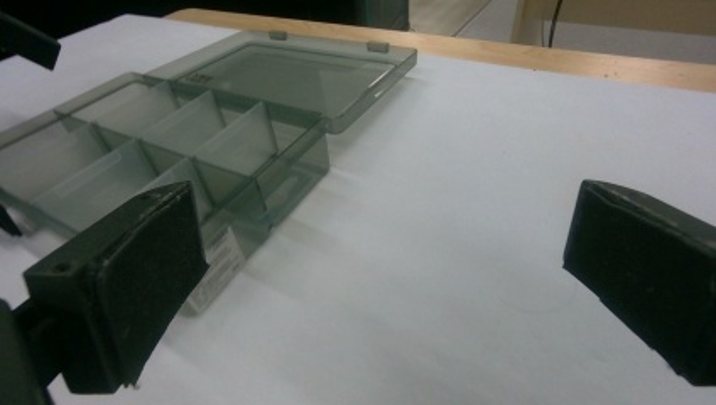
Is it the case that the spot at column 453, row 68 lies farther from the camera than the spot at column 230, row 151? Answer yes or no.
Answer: Yes
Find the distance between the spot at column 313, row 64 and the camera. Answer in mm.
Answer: 374 millimeters
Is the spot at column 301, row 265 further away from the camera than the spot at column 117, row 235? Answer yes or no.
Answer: Yes
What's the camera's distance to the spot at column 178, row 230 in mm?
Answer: 78 millimeters
